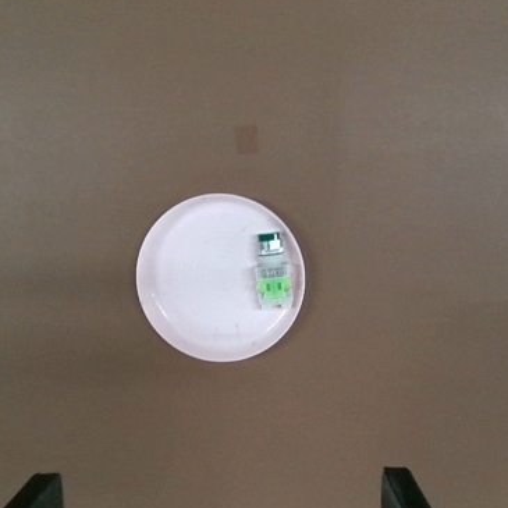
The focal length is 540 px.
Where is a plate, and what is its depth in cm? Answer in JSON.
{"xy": [198, 256], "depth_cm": 59.8}
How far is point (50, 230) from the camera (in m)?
0.604
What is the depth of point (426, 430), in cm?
61.3
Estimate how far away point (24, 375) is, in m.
0.632
